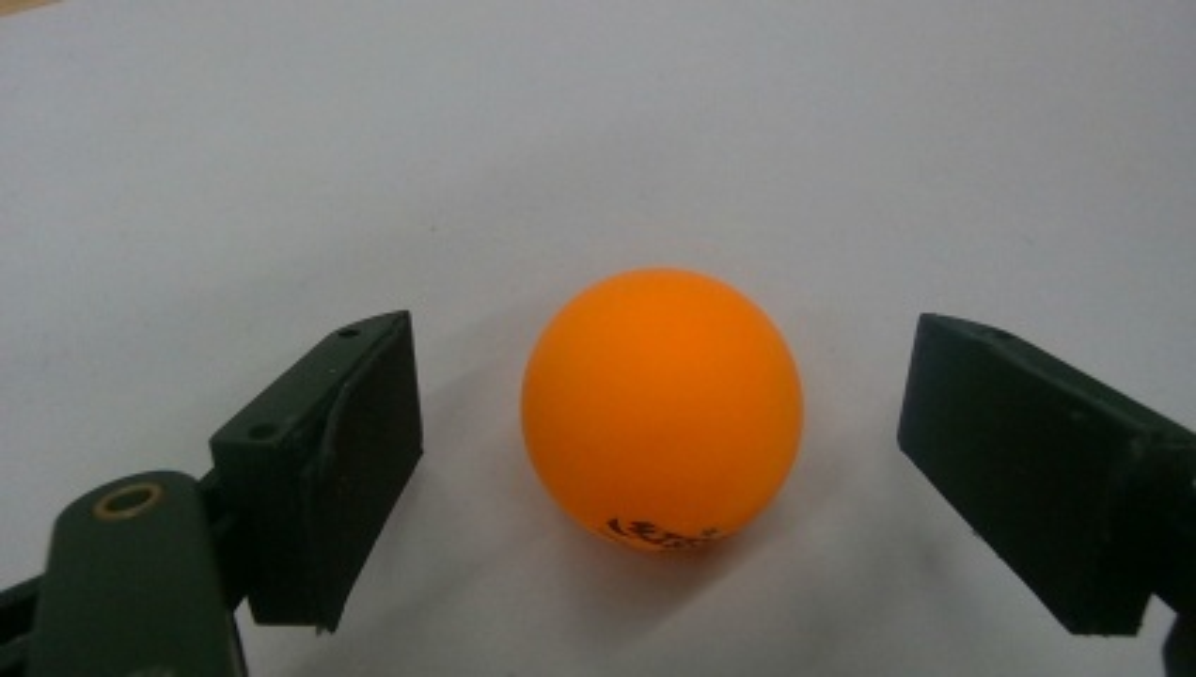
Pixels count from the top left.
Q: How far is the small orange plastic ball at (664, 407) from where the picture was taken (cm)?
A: About 7.6 cm from the camera.
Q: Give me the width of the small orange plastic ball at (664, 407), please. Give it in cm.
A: 3.9 cm wide.
